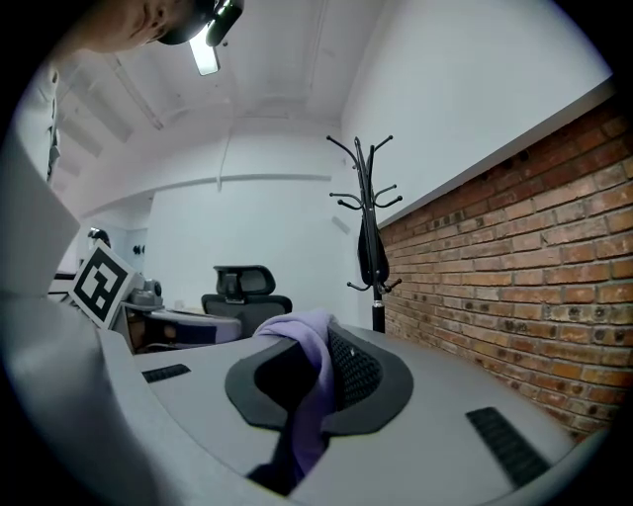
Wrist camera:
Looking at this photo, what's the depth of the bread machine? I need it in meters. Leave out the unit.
not in the image
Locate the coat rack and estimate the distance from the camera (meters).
(370, 236), 0.56 m
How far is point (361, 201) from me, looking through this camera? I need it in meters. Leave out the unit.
0.57
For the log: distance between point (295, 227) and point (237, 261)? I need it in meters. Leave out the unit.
0.64
